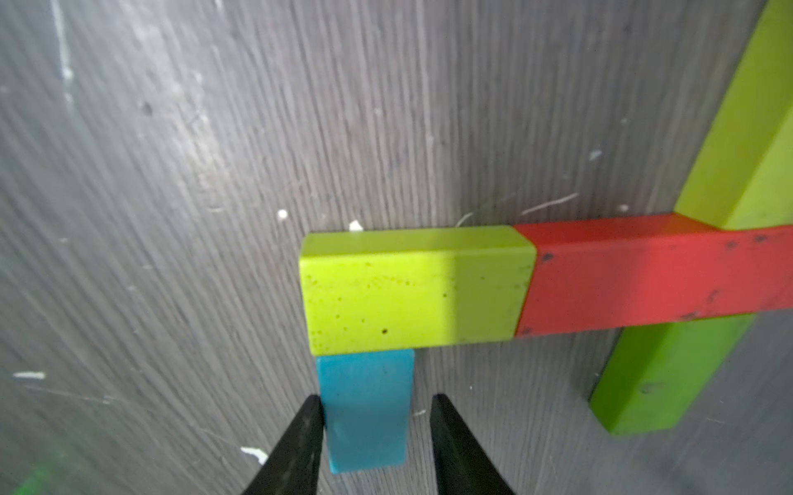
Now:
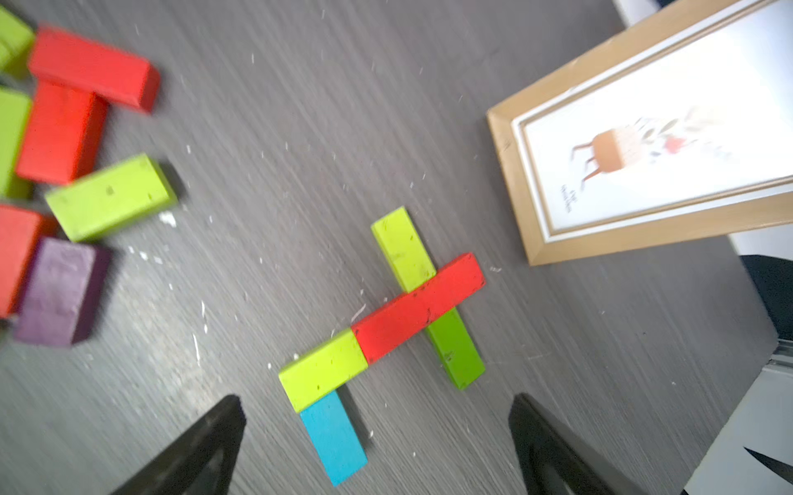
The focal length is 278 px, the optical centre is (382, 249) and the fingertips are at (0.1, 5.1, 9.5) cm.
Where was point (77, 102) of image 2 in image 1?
out of view
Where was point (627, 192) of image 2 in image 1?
out of view
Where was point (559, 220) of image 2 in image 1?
out of view
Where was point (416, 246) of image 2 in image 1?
out of view
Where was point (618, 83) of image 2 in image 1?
out of view
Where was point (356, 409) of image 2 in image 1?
[421, 378]
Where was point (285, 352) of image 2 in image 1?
[333, 204]
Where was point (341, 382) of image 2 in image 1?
[436, 343]
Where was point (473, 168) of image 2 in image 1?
out of view
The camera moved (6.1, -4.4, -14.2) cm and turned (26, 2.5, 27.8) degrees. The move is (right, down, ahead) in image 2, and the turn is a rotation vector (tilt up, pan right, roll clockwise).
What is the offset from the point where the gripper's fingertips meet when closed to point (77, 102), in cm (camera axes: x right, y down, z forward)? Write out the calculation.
Same point in image 1: out of view, so can't triangulate
Depth ≈ 17.4 cm
Right of the camera ≈ -19.1 cm
Down from the camera ≈ -8.7 cm
Offset = (right, down, depth) − fingertips = (-19.1, -8.7, 17.4) − (0.1, 5.1, 9.5) = (-19.2, -13.8, 7.9) cm
Would the fingertips close on that exact spot? no
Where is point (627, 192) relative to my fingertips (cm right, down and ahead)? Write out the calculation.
Same point in image 1: out of view, so can't triangulate
Depth ≈ 21.4 cm
Right of the camera ≈ 19.0 cm
Down from the camera ≈ -4.1 cm
Offset = (right, down, depth) − fingertips = (19.0, -4.1, 21.4) − (0.1, 5.1, 9.5) = (18.9, -9.2, 11.9) cm
Would the fingertips close on that exact spot? no
